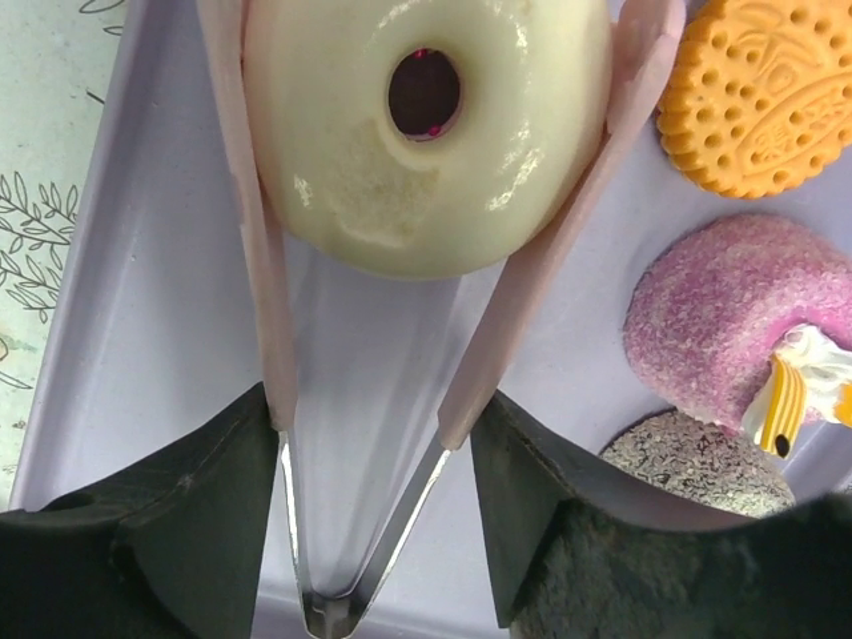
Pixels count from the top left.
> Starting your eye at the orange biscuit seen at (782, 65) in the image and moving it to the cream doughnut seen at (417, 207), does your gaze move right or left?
left
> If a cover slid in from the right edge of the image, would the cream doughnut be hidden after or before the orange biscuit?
after
